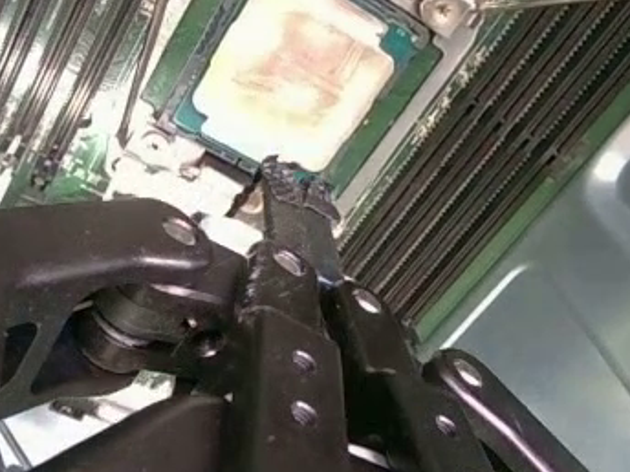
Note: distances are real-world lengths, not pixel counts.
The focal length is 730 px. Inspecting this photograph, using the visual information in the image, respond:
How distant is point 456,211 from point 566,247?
33 mm

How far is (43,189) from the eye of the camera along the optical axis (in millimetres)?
204

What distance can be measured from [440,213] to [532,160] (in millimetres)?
30

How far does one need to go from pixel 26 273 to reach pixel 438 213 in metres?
0.162

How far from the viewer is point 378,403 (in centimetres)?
10.1

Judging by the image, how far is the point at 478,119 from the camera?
21.3cm

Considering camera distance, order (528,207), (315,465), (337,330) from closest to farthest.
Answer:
(315,465) → (337,330) → (528,207)

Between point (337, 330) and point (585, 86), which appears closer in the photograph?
point (337, 330)

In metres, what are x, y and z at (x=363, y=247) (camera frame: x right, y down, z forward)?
(0.014, 0.004, 0.227)

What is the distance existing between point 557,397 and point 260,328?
12.7 centimetres

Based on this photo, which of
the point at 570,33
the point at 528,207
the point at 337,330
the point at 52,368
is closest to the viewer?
the point at 52,368

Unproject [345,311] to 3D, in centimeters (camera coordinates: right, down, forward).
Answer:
(0.5, 1.3, 12.3)

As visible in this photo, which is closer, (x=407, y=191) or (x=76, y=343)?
(x=76, y=343)

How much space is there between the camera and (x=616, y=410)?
0.180 meters

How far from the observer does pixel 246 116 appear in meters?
0.196

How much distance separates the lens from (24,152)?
0.640 ft

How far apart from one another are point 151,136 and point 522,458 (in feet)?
0.425

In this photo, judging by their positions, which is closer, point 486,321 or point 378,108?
point 378,108

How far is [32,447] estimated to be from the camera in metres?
0.271

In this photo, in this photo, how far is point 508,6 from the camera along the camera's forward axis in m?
0.193

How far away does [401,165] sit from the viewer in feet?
0.713

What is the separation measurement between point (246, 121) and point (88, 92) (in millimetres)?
43

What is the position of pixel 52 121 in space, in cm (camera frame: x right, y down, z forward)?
(-7.2, -3.2, 19.5)
